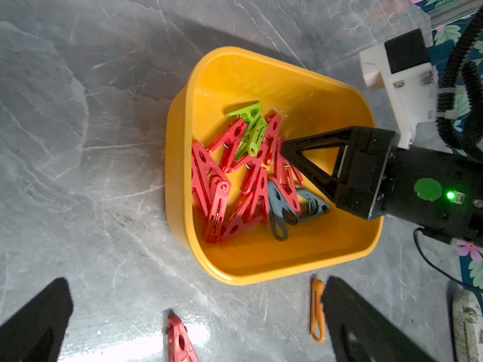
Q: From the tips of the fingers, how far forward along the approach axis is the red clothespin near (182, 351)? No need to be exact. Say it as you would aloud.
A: Five centimetres
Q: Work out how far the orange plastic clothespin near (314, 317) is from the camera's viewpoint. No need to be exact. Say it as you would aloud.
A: Twenty-nine centimetres
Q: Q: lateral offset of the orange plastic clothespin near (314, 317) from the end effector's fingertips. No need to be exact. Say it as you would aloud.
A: Thirteen centimetres to the right
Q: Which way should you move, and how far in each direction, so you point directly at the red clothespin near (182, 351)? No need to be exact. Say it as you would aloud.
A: Two centimetres to the left, then fourteen centimetres down
